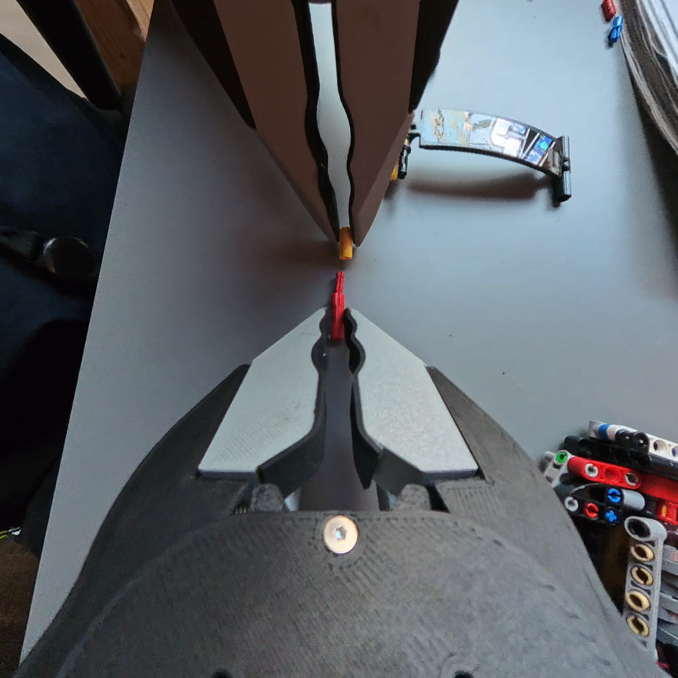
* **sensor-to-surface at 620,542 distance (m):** 0.11
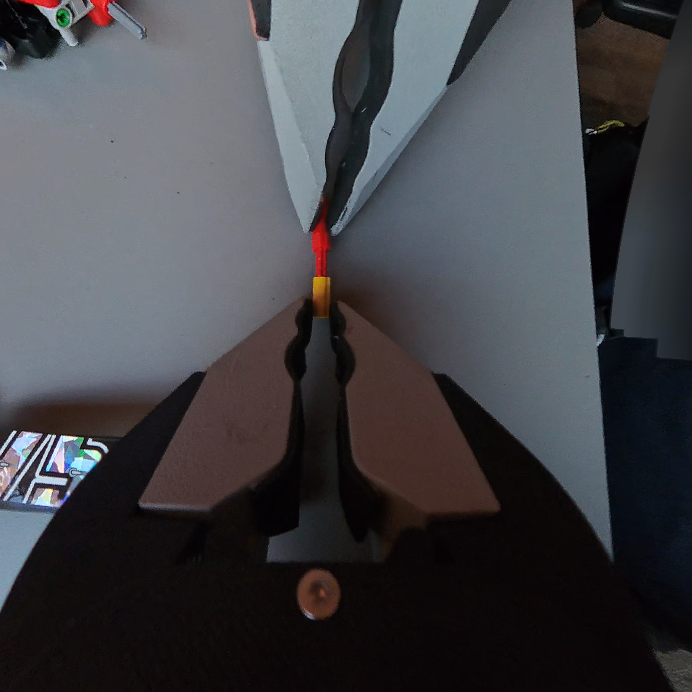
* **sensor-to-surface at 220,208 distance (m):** 0.15
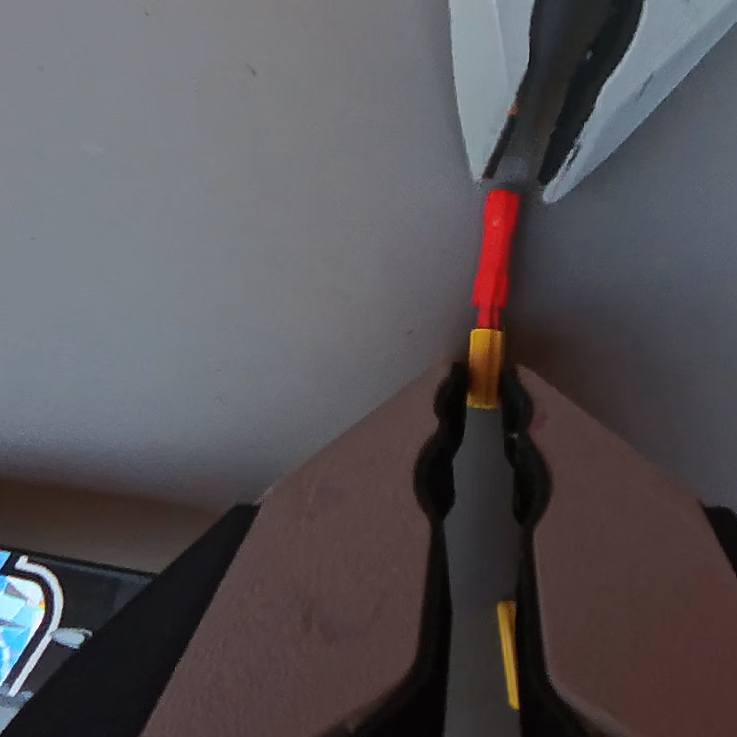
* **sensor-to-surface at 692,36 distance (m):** 0.12
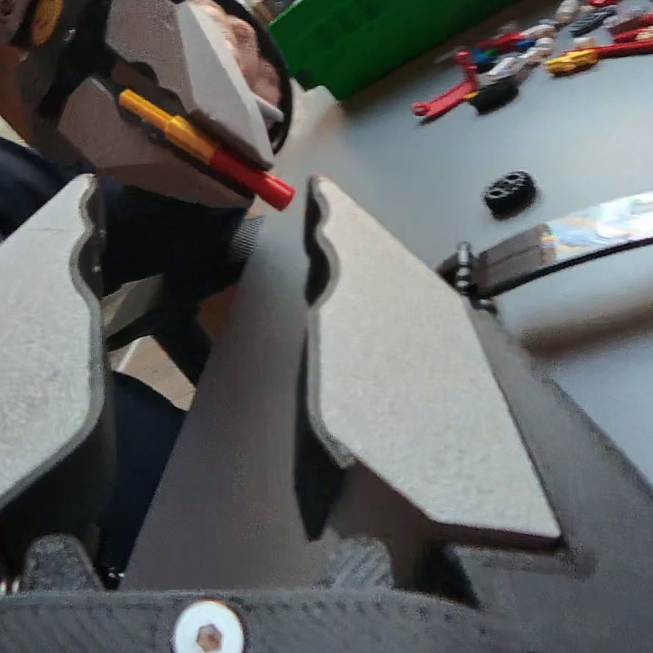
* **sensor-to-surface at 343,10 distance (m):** 0.49
